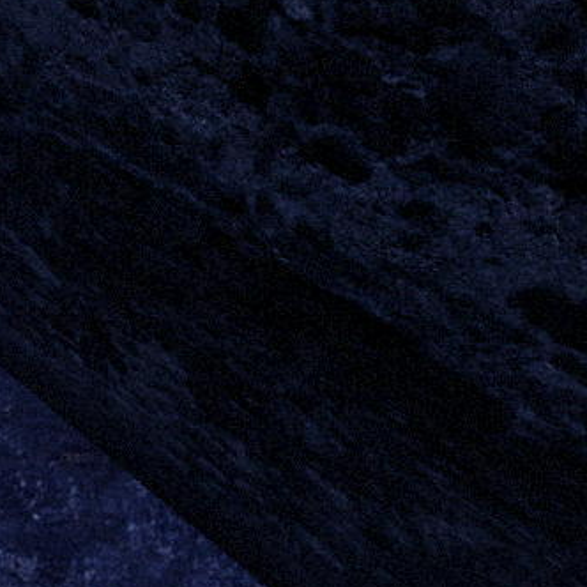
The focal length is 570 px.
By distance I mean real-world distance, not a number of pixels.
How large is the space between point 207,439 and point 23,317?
1.56m

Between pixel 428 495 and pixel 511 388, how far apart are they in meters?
0.76

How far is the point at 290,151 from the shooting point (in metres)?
2.05

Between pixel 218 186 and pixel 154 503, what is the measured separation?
2611 millimetres

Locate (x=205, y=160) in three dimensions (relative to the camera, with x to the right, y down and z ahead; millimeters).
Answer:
(-369, -556, 2260)

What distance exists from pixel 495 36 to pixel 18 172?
253cm

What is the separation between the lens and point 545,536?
96.4 inches

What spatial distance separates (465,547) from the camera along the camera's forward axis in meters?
2.71

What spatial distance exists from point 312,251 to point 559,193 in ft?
2.88

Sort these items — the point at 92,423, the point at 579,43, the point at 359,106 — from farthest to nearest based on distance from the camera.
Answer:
the point at 92,423 → the point at 359,106 → the point at 579,43

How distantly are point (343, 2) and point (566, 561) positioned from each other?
2.23 m

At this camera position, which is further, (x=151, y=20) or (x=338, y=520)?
(x=338, y=520)

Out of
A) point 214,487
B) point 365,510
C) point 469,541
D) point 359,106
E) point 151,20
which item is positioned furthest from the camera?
point 214,487

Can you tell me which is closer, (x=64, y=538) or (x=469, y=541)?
(x=469, y=541)

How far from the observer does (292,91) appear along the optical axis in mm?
1922

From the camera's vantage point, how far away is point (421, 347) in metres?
2.24

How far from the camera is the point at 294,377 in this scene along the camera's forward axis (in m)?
2.68

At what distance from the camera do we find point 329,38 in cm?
177

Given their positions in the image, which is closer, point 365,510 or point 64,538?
point 365,510

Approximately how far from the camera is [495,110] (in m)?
1.66

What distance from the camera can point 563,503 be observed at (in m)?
2.32

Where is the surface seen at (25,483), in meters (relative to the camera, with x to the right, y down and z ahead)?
(-1.83, 1.27, 3.79)

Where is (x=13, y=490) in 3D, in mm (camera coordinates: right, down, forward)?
(-1888, 1303, 3734)
